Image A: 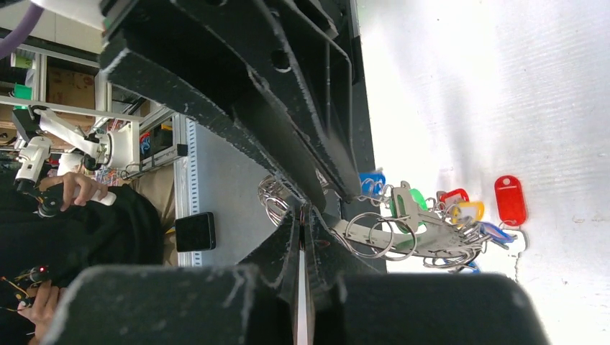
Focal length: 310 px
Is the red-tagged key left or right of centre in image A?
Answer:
Right.
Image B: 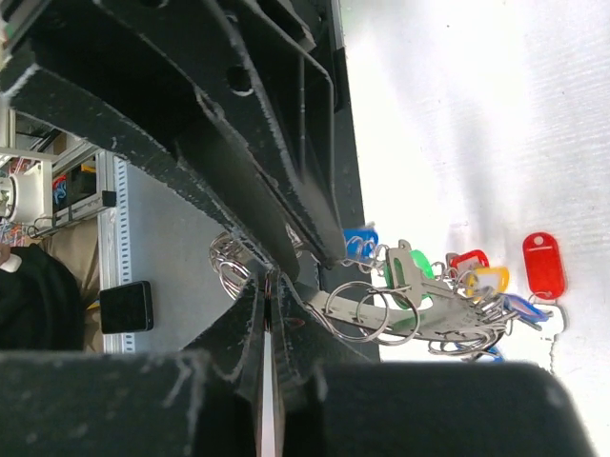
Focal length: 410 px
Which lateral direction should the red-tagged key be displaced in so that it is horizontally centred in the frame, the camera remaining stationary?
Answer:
Left.
